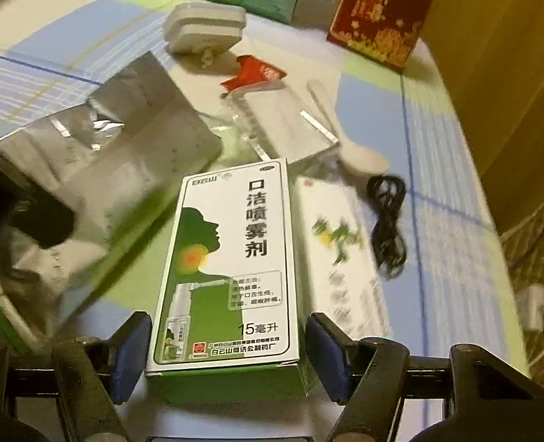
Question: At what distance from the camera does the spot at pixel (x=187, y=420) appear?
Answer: Approximately 0.161 m

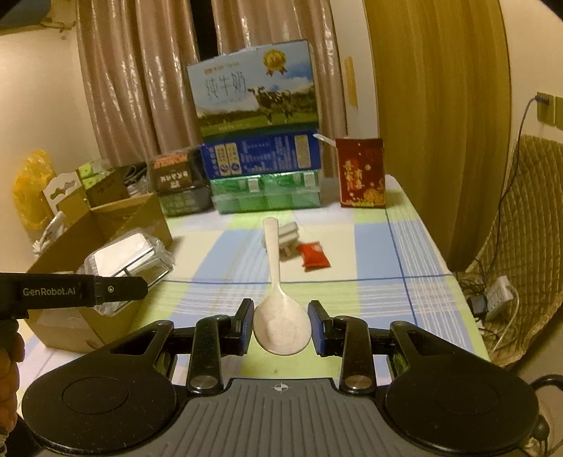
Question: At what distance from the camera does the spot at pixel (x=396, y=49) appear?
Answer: Approximately 0.534 m

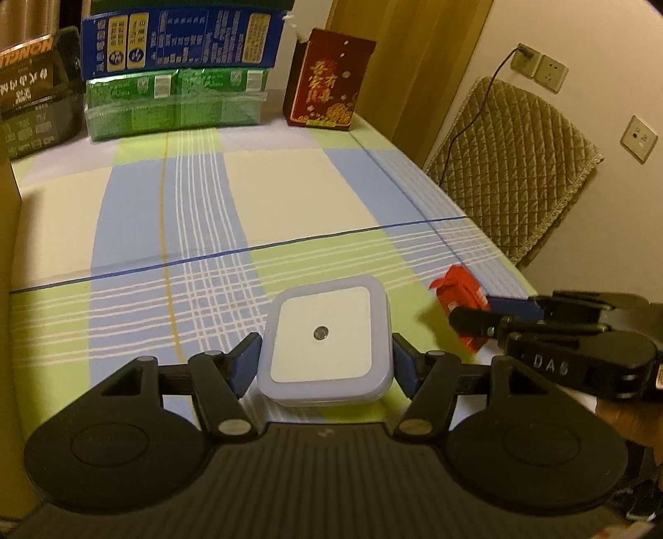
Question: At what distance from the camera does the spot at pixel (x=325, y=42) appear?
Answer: Approximately 0.358 m

